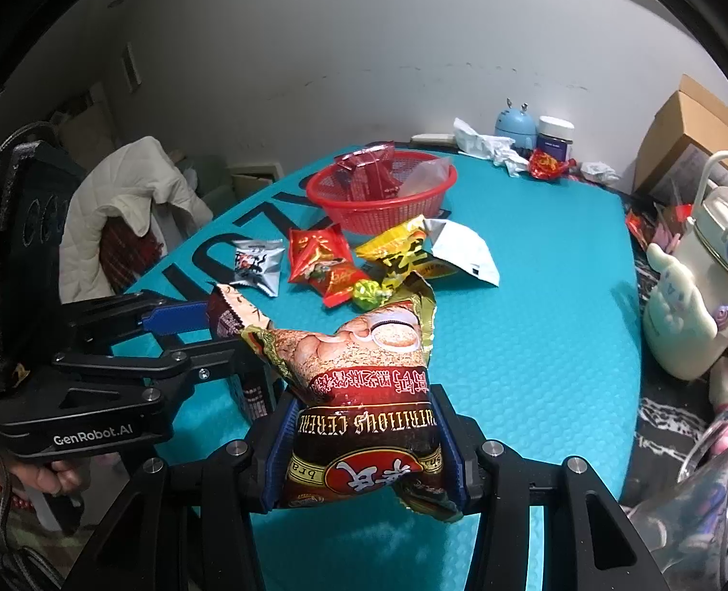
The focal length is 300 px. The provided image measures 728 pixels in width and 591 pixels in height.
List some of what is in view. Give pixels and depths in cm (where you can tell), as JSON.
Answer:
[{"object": "white jacket", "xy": [138, 173], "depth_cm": 58.8}, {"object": "glass cup", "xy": [708, 523]}]

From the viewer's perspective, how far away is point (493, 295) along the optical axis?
24.3cm

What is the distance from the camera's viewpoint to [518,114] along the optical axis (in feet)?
1.349

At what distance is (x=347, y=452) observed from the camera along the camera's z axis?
0.071 meters

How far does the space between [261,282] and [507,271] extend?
244mm

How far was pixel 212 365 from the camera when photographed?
111mm

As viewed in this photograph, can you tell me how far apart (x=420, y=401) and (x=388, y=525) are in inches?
4.21

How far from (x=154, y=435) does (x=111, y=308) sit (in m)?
0.101

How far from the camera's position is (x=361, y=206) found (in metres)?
0.276

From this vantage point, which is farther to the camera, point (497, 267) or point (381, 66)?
point (381, 66)

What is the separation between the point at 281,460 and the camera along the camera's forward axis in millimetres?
74

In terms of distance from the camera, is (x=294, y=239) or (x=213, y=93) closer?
(x=294, y=239)

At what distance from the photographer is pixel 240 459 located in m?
0.066

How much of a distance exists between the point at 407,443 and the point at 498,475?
27 millimetres

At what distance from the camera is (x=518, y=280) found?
250 millimetres

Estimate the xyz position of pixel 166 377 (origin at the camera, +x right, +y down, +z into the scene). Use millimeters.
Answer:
(-75, 30, 91)

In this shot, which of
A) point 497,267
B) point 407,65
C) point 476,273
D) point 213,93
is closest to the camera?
point 476,273

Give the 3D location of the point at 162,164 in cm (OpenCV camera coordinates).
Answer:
(-54.6, -36.7, 61.2)
